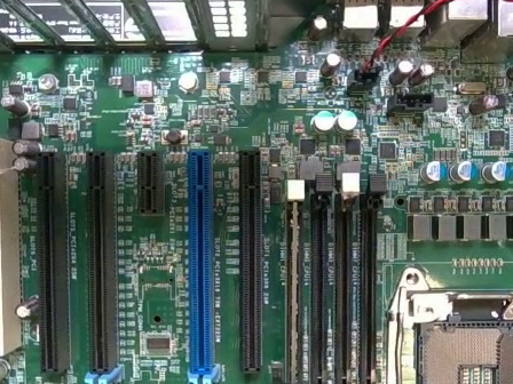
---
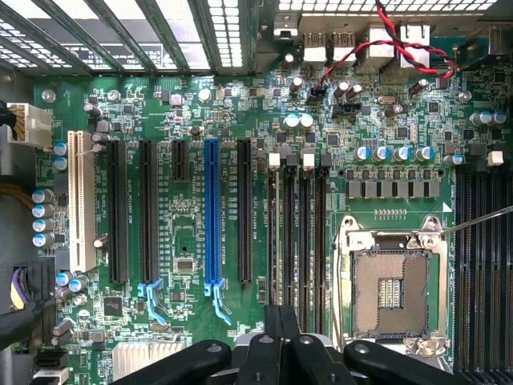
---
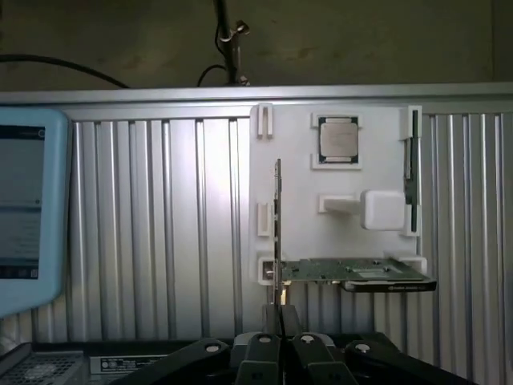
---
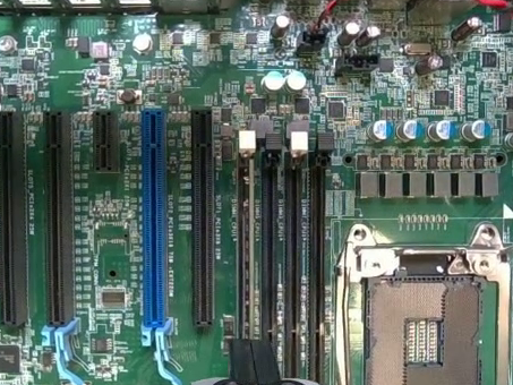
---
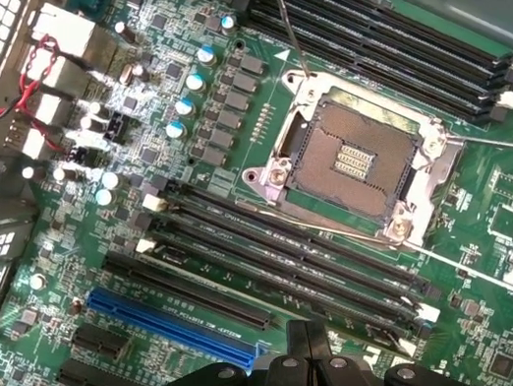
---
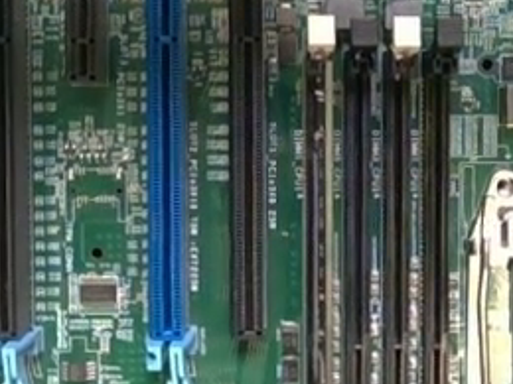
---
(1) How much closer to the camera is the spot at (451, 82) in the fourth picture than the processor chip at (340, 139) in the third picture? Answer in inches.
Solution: 5.9
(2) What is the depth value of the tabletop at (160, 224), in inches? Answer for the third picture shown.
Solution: 14.6
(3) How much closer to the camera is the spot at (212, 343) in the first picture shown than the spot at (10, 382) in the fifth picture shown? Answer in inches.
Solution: 1.2
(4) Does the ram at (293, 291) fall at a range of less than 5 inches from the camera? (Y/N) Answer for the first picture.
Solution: N
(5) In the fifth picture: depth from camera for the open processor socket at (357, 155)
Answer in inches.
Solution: 8.1
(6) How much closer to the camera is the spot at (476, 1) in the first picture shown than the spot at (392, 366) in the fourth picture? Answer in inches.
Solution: 1.4
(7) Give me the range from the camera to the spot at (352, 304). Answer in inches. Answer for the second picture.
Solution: 8.2
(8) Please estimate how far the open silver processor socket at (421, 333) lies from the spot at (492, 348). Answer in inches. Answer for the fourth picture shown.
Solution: 1.3
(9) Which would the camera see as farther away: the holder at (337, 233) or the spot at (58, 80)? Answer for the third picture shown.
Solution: spot at (58, 80)
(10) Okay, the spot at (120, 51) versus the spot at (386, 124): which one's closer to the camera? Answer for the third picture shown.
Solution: spot at (386, 124)
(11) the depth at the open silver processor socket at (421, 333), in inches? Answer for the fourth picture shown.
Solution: 8.0
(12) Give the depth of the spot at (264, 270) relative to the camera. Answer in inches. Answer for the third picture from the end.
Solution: 7.7
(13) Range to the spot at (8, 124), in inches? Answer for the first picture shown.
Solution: 7.5
